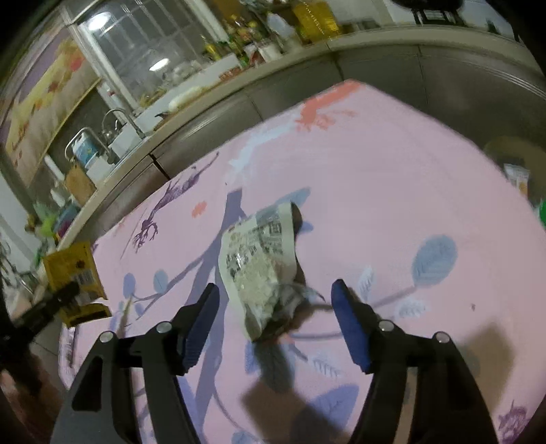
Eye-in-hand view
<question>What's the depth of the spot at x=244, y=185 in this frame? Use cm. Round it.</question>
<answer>I'd say 25 cm.</answer>
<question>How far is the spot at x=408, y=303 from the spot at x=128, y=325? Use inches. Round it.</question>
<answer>Around 11 in, point to point.</answer>
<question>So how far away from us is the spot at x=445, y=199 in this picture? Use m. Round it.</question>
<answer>It's 0.11 m away.</answer>
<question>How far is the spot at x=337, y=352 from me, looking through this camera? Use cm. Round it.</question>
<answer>That's 10 cm.</answer>
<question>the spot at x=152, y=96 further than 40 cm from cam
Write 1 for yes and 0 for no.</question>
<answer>1</answer>
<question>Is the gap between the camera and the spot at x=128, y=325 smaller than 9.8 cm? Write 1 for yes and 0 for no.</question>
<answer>0</answer>
